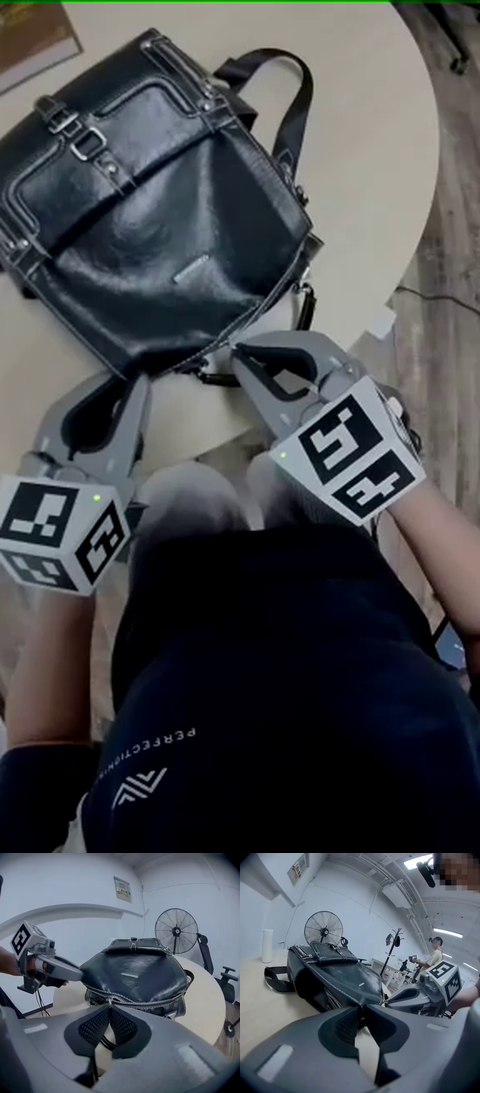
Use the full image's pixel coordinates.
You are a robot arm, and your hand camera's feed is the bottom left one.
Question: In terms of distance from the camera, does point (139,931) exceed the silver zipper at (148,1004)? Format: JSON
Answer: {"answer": true}

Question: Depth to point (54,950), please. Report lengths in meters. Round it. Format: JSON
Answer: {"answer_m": 0.14}

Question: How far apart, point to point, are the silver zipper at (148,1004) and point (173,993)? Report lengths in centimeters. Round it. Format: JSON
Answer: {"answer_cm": 5}

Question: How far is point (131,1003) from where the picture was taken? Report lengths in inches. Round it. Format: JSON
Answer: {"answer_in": 5}

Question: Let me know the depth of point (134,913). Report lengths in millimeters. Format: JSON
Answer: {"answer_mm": 1236}

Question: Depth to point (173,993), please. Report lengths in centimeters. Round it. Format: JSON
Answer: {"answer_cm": 11}

